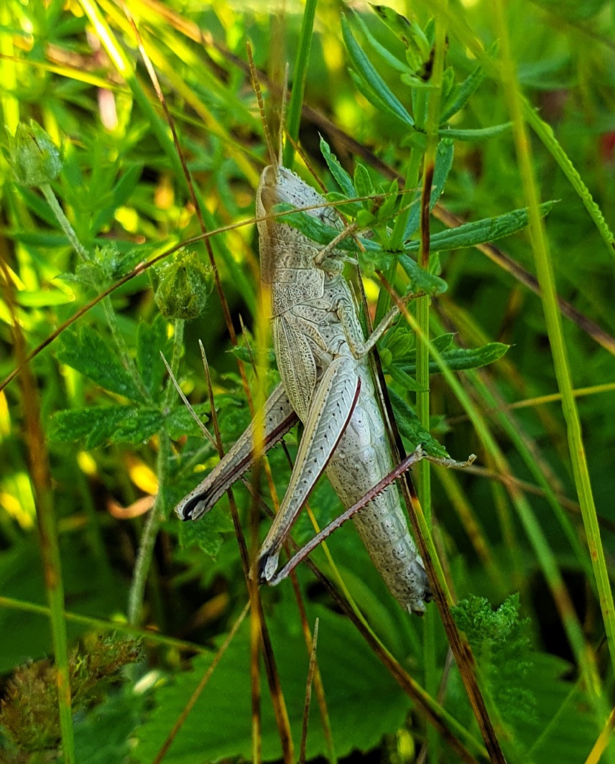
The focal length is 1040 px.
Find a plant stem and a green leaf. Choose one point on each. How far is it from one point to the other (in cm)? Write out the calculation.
Plant stem: pixel (422, 350), depth ~ 6.2 cm
Green leaf: pixel (480, 230), depth ~ 5.9 cm
Difference in the image plane ~ 0.7 cm
Depth difference = 6.2 - 5.9 = 0.3 cm
Total distance = sqrt(difference in the image plane**2 + depth difference**2) = sqrt(0.7**2 + 0.3**2) = 0.8 cm
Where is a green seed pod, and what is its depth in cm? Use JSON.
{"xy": [182, 286], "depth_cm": 6.6}
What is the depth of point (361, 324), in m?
0.069
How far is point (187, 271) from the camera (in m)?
0.066
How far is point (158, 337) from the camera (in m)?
0.074
